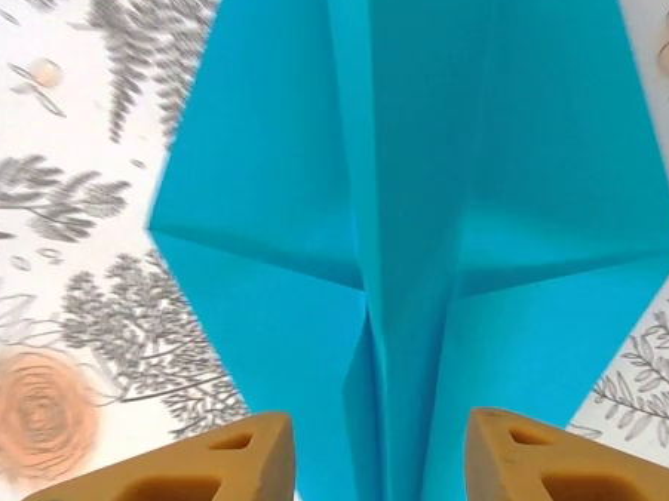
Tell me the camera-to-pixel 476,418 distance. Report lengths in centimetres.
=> 8.7
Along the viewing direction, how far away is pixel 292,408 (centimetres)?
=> 14.3
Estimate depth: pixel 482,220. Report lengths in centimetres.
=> 14.7
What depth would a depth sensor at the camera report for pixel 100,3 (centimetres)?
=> 17.5
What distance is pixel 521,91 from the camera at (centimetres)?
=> 14.3
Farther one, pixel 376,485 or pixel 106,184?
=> pixel 106,184
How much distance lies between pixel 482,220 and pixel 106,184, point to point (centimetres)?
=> 11.0
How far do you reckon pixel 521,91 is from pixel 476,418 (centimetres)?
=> 9.0
